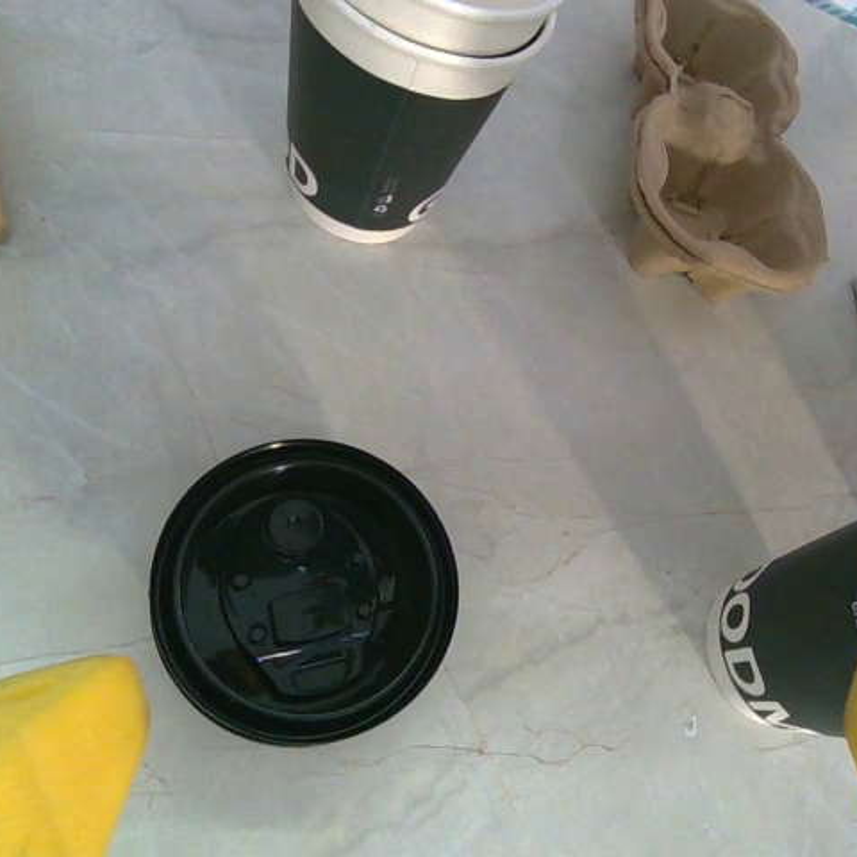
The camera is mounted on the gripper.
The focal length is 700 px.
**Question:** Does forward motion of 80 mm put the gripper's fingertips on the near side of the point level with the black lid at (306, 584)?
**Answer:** yes

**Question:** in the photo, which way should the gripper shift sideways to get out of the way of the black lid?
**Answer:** right

